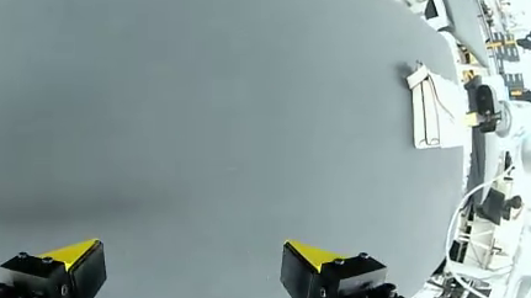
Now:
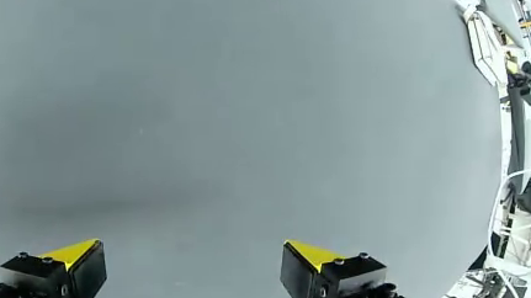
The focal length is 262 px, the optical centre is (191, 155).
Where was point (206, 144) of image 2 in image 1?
[165, 151]
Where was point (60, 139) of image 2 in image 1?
[15, 140]
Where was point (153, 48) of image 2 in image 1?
[117, 48]
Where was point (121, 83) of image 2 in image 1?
[81, 82]
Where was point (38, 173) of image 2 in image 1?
out of view
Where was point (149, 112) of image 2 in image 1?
[108, 115]
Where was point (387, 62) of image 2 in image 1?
[353, 76]
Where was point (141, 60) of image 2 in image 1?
[103, 60]
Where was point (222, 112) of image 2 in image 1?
[183, 119]
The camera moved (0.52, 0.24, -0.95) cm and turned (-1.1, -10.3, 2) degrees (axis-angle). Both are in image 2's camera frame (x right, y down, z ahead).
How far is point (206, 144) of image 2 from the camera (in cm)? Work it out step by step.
Match in image 1: (165, 151)
Lens distortion: small
Without the rotation = (165, 151) rotated by (1.1, 10.3, -2) degrees = (212, 146)
Parallax in x = 212 - 206 = 6 px, too small to triangulate
Estimated depth: about 24.1 cm
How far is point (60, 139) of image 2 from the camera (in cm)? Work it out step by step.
Match in image 1: (15, 140)
Lens distortion: too large to triangulate
Estimated depth: about 22.7 cm
